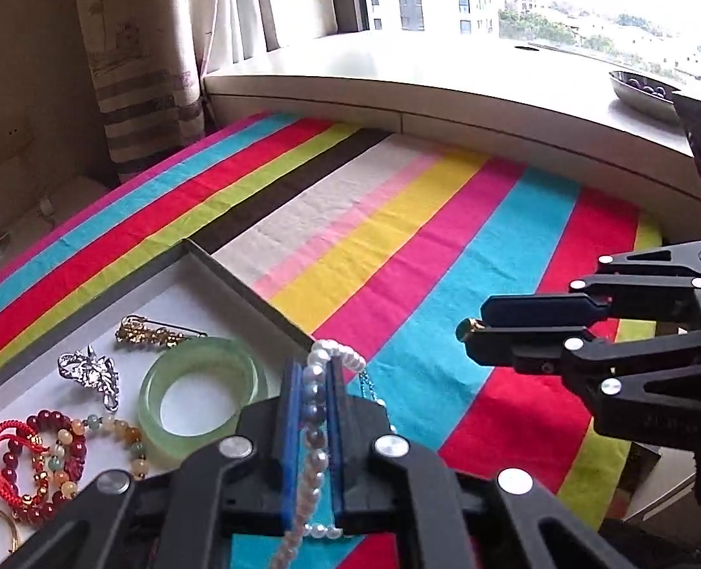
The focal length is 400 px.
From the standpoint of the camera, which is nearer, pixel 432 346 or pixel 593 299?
pixel 593 299

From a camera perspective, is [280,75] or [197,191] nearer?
[197,191]

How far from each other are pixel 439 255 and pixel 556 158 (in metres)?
0.194

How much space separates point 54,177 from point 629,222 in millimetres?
1240

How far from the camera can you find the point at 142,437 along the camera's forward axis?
20.0 cm

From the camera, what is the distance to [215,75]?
62.3 cm

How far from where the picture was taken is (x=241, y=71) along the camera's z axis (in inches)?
23.63

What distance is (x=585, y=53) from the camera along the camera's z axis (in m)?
0.581

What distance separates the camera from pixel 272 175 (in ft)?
1.387

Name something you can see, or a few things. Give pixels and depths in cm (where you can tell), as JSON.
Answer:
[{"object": "green jade bangle", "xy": [203, 397]}, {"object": "white pearl necklace", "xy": [315, 429]}, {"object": "window sill", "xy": [445, 107]}, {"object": "white jewellery box", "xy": [244, 288], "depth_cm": 24.7}]

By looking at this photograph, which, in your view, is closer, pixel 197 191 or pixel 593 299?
pixel 593 299

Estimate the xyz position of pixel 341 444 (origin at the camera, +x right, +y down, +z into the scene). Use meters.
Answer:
(-0.001, 0.035, 0.083)

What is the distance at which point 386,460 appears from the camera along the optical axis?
76 mm

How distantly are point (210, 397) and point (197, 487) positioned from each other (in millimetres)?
167

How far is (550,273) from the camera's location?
0.897 ft

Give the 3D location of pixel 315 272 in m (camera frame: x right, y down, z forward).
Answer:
(-0.026, -0.009, 0.298)

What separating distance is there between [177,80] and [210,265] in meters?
0.489

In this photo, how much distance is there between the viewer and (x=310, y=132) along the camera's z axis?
19.73 inches
